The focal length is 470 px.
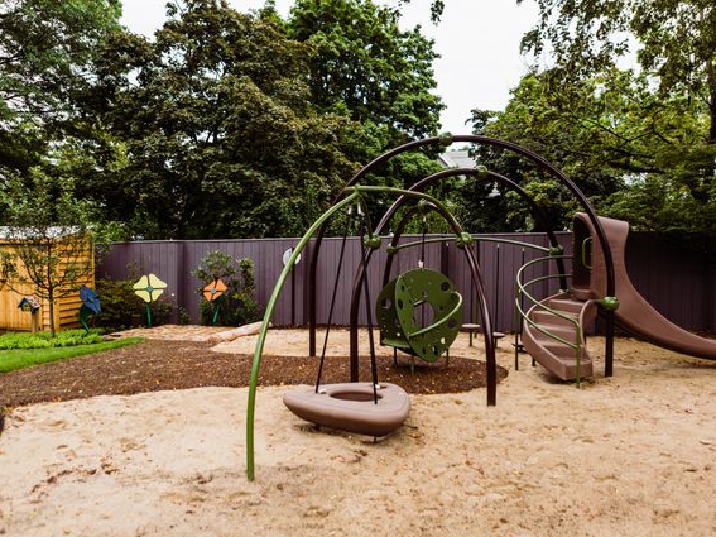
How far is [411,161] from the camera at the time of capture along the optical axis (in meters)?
19.5

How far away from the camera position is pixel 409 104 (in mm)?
19687

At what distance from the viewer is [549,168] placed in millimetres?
5361

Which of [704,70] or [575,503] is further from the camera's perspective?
[704,70]

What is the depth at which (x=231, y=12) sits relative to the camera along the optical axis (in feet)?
46.3

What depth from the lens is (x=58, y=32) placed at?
14745 mm

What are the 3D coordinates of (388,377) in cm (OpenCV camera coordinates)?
(34, 120, 515)

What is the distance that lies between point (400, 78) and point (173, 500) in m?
20.1

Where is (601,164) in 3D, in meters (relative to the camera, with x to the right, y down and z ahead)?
(4.75, -2.02, 9.05)

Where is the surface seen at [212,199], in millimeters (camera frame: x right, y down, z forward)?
(-4301, -2061, 13942)

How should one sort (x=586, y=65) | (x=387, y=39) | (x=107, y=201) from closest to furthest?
(x=586, y=65)
(x=107, y=201)
(x=387, y=39)

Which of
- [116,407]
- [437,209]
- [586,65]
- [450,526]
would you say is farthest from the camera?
[586,65]

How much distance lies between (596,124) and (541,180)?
5.04m

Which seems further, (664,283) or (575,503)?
(664,283)

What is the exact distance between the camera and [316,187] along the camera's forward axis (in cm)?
1379

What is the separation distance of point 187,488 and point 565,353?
432cm

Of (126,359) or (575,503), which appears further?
(126,359)

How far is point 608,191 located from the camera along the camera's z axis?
46.2ft

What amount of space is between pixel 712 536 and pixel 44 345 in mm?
8403

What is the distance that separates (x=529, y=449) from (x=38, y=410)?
4057mm

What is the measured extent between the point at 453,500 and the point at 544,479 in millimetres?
629

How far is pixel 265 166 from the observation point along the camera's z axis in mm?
13855

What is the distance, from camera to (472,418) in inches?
152
